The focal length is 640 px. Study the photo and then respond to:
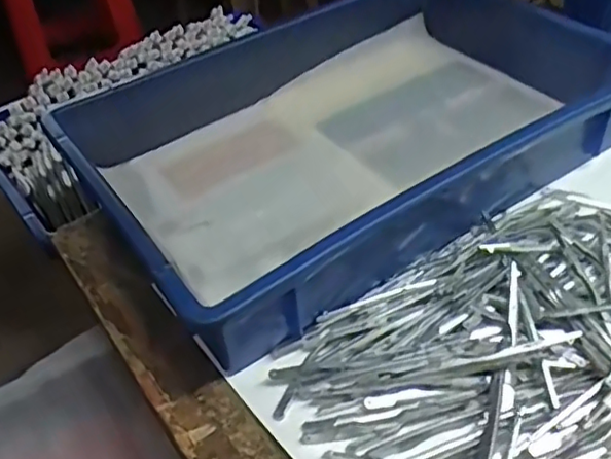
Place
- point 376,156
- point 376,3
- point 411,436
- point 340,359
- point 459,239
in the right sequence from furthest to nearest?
point 376,3 > point 376,156 > point 459,239 > point 340,359 > point 411,436

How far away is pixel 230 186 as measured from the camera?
549 millimetres

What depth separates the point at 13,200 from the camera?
0.70 meters

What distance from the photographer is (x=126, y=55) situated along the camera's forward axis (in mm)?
775

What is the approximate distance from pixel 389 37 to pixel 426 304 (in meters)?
0.37

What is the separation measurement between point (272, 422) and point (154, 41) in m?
0.57

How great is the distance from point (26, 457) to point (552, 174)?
0.53 metres

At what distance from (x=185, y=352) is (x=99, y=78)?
49.2 centimetres

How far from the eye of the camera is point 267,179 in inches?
21.23

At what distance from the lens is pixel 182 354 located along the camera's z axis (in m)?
0.42

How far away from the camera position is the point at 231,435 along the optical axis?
380 millimetres

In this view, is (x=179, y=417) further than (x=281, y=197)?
No

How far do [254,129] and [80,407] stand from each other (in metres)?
0.30

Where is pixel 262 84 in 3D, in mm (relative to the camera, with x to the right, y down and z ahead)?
(-43, -144, 638)

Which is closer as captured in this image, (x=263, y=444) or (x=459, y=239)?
(x=263, y=444)

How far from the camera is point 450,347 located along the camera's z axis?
39.6cm

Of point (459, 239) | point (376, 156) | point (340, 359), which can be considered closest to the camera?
point (340, 359)

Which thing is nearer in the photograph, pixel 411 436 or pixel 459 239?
pixel 411 436

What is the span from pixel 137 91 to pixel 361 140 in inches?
7.92

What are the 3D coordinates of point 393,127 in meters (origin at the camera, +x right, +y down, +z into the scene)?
(0.081, -0.095, 0.594)

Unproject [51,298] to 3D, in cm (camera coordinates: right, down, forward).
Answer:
(-56.4, 15.5, 141.1)

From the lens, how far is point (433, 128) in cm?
59.4

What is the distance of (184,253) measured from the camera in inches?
18.72
